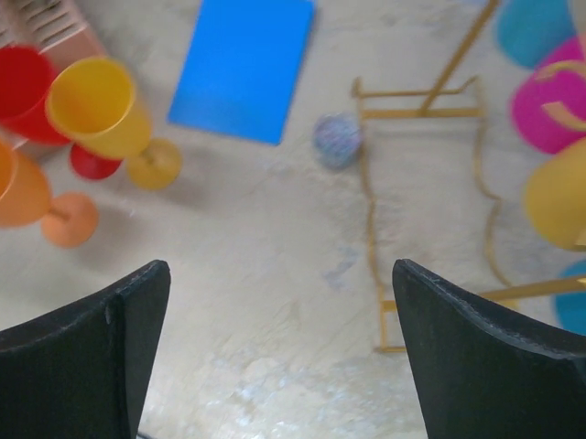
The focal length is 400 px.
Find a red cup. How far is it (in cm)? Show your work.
Location: (11, 78)
Edges: (5, 46), (22, 135)
Span in pixels = sqrt((22 - 5)^2 + (135 - 46)^2) = 91 px
Real span: about 8.9 cm
Distance = focal length * real span / span in pixels = 400 * 8.9 / 91 = 39.1 cm
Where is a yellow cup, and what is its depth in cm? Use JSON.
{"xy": [98, 113], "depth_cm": 42.6}
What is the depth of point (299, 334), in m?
0.47
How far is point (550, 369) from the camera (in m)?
0.06
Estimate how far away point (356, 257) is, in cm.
49.4
